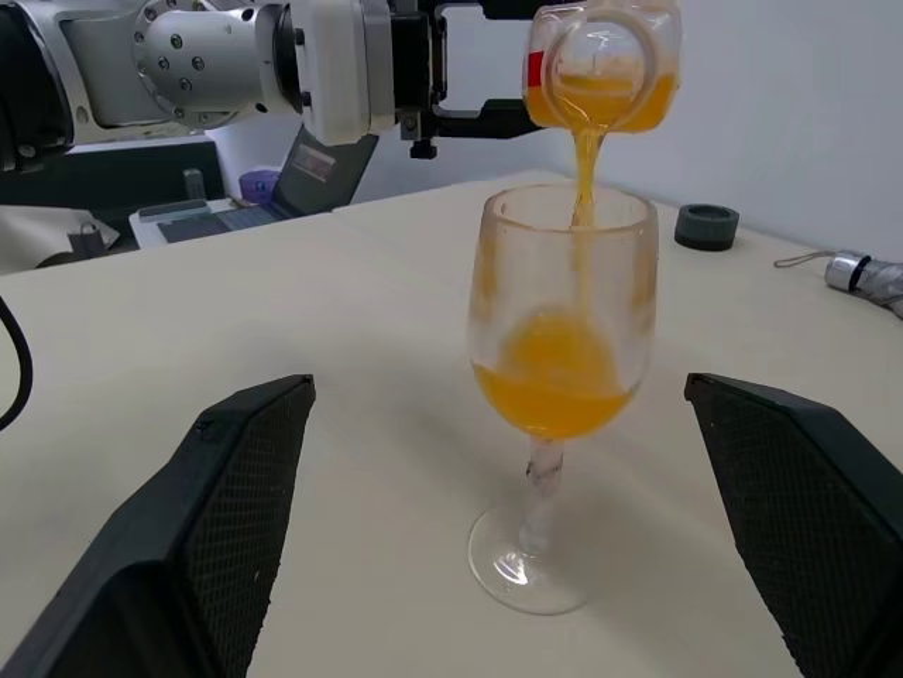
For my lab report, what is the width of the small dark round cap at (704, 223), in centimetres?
roughly 6.3 cm
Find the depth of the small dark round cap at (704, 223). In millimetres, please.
roughly 617 mm
